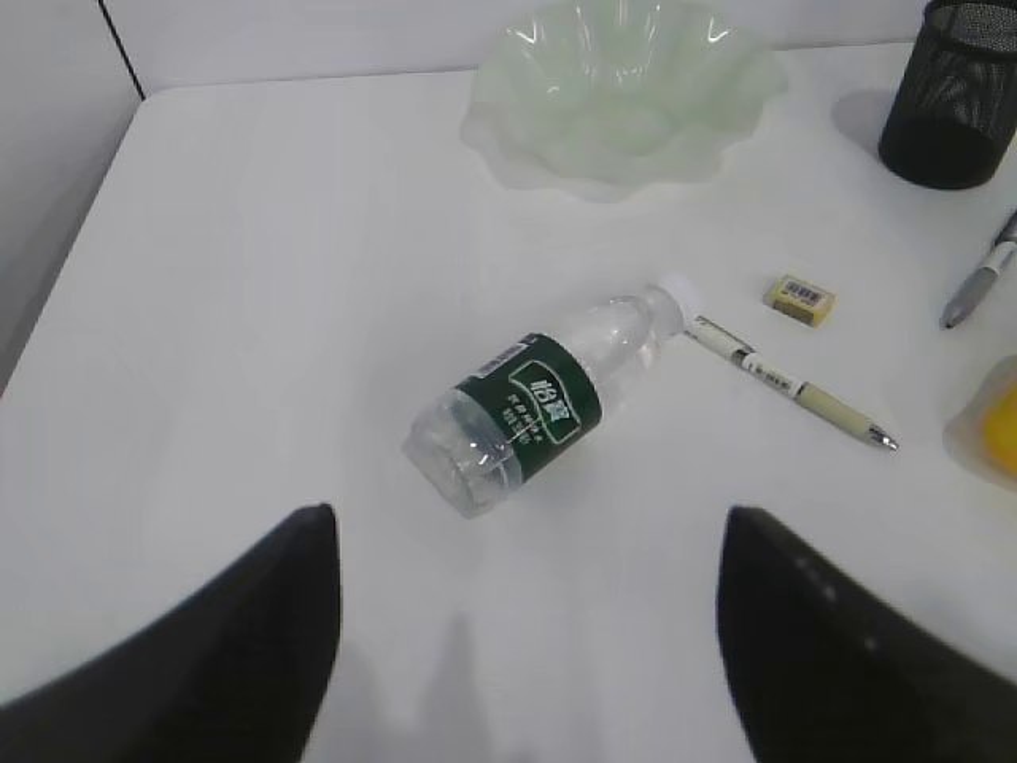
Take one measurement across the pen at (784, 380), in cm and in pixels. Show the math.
Real size ≈ 12.6 cm
Edge pixels: (691, 323), (896, 449)
Size in the image = √((896 - 691)² + (449 - 323)²) = 241 px
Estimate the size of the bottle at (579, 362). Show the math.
Real size ≈ 17.9 cm
Edge pixels: (431, 481), (684, 279)
Size in the image = √((684 - 431)² + (481 - 279)²) = 324 px
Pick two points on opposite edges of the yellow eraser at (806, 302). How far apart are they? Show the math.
Real size ≈ 3.3 cm
Edge pixels: (775, 287), (828, 313)
Size in the image = √((828 - 775)² + (313 - 287)²) = 59 px
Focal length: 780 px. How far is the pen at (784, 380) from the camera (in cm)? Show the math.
Distance from the camera = focal length · real size / size in the image = 780 · 12.6 / 241 = 40.8 cm
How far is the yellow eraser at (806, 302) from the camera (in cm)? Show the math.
Distance from the camera = focal length · real size / size in the image = 780 · 3.3 / 59 = 43.6 cm
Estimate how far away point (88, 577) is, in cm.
37.8
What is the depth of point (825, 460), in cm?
40.3
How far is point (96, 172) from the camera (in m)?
0.64
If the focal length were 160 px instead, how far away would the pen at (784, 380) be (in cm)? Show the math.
Distance from the camera = focal length · real size / size in the image = 160 · 12.6 / 241 = 8.4 cm
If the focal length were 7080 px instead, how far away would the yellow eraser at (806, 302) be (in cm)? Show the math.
Distance from the camera = focal length · real size / size in the image = 7080 · 3.3 / 59 = 396.0 cm
